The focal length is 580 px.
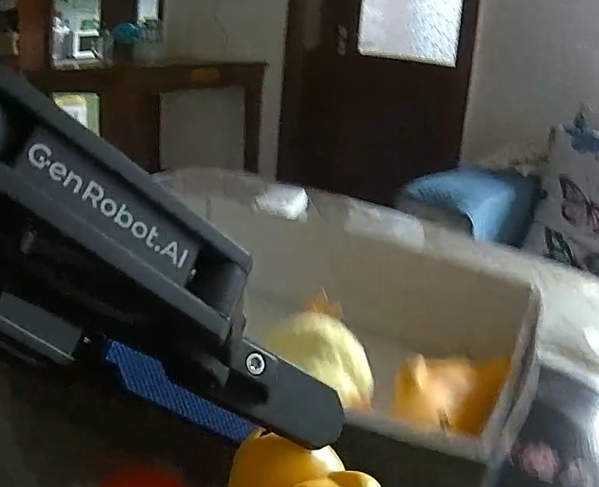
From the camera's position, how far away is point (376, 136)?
2.496m

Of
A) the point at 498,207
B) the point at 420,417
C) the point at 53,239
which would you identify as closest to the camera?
the point at 53,239

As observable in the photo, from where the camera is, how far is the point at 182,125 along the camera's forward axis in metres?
2.922

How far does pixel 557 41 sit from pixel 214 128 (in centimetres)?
163.0

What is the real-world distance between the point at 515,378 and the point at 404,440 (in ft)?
0.272

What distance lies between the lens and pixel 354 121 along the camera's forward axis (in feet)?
8.367

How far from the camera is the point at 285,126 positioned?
102.78 inches

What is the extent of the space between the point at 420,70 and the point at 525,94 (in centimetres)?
53.2

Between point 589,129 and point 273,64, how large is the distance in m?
1.433

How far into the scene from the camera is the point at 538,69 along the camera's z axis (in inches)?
73.26

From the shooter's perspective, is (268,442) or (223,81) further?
(223,81)

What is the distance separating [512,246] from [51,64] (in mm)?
3693

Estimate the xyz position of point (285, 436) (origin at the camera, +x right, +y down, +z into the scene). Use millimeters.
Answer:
(-3, 47, 135)

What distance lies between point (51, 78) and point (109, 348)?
2588mm

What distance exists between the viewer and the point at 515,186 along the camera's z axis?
5.089 feet

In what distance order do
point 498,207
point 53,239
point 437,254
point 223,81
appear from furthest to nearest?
1. point 223,81
2. point 498,207
3. point 437,254
4. point 53,239

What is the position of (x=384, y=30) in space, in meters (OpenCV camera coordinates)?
(0.371, -0.992, 2.520)

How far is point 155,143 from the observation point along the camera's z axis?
10.064ft

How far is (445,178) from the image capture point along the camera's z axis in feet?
4.891

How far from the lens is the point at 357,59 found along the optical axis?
2494 mm

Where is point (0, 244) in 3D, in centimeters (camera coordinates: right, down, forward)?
(-5.2, -0.2, 9.3)

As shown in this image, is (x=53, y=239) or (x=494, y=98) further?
(x=494, y=98)
